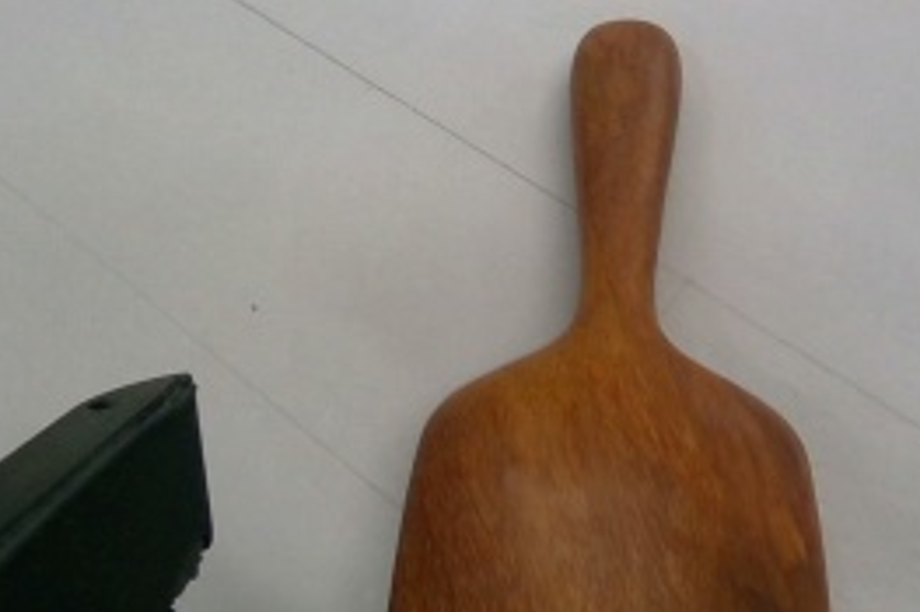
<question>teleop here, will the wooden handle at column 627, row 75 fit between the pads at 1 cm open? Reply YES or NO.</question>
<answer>NO</answer>
